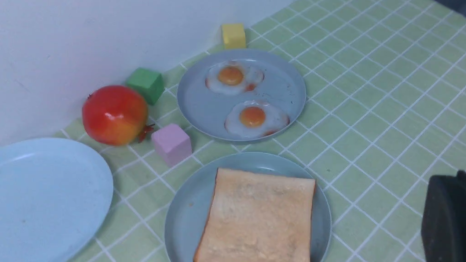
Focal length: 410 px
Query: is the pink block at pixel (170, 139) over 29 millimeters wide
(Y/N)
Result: Y.
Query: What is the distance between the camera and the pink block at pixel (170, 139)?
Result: 51.2 centimeters.
